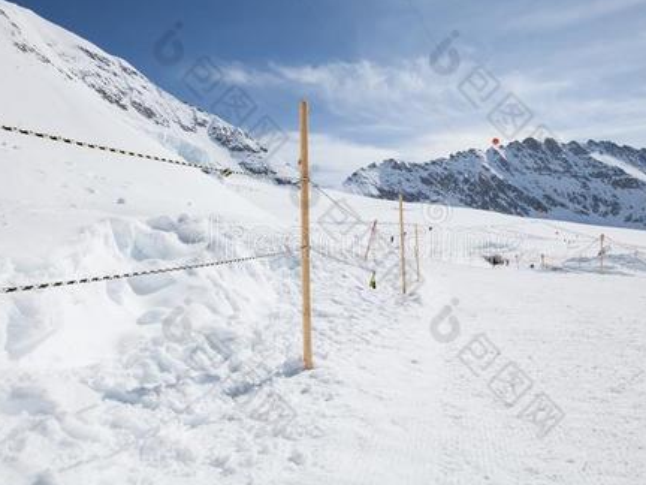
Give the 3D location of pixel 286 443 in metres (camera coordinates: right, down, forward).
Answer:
(-0.30, 1.68, 4.25)

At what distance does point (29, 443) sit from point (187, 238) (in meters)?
5.80

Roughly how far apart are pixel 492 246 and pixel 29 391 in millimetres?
38955

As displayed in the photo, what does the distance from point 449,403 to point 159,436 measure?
285 centimetres

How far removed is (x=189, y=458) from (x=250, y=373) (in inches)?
70.1

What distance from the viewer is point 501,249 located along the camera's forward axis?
126 ft

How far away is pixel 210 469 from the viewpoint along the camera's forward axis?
152 inches

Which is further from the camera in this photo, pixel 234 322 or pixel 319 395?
pixel 234 322

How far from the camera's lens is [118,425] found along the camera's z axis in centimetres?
430

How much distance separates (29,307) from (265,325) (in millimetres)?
3076

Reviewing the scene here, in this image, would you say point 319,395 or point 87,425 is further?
point 319,395

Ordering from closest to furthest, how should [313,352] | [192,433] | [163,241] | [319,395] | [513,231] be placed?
[192,433] → [319,395] → [313,352] → [163,241] → [513,231]

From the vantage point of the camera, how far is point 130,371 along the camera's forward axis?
5.24 meters

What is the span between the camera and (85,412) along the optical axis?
4352mm

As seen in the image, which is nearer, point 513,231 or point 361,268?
point 361,268

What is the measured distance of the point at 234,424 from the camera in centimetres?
456

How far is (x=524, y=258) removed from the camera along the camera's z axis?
1310 inches

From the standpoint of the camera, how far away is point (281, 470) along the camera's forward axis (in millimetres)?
3857

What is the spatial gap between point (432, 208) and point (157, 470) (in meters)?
61.3

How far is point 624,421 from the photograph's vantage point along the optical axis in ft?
14.9

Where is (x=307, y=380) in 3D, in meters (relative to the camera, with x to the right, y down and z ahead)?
(-0.16, 1.53, 5.59)

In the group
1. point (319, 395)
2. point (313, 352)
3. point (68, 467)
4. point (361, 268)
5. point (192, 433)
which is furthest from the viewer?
point (361, 268)

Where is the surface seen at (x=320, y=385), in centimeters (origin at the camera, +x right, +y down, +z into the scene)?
(-2, 155, 548)
